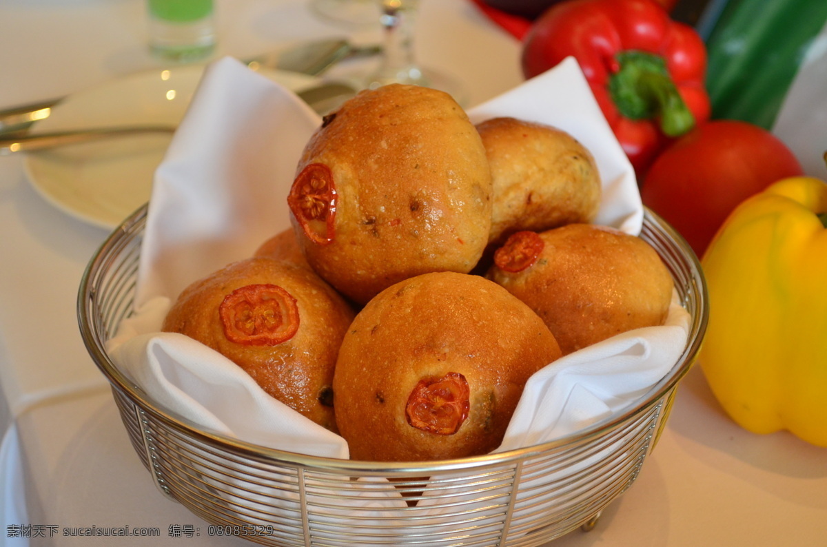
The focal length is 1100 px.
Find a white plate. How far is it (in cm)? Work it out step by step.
Position in the image: (123, 157)
Endpoints: (41, 194), (294, 73)
Apparent size = √((294 − 41)² + (194 − 73)²) = 280 px
Physical size ≈ 13.8 cm
Depth = focal length × physical size / apparent size = 1100 × 13.8 / 280 = 54.2 cm
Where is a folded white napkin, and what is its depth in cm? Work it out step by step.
Position in the image: (249, 207)
Endpoints: (142, 244), (683, 310)
Apparent size = √((683 − 142)² + (310 − 244)²) = 545 px
Physical size ≈ 20.7 cm
Depth = focal length × physical size / apparent size = 1100 × 20.7 / 545 = 41.8 cm
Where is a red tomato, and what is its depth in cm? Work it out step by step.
Position in the image: (712, 176)
Endpoints: (652, 209), (779, 140)
Apparent size = √((779 − 652)² + (209 − 140)²) = 145 px
Physical size ≈ 6.5 cm
Depth = focal length × physical size / apparent size = 1100 × 6.5 / 145 = 49.3 cm
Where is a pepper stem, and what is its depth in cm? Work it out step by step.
Position in the image: (649, 92)
Endpoints: (615, 55), (686, 131)
Apparent size = √((686 − 615)² + (131 − 55)²) = 104 px
Physical size ≈ 5.4 cm
Depth = focal length × physical size / apparent size = 1100 × 5.4 / 104 = 57.1 cm
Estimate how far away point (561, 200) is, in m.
0.395
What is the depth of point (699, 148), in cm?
50.2
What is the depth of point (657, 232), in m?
0.424
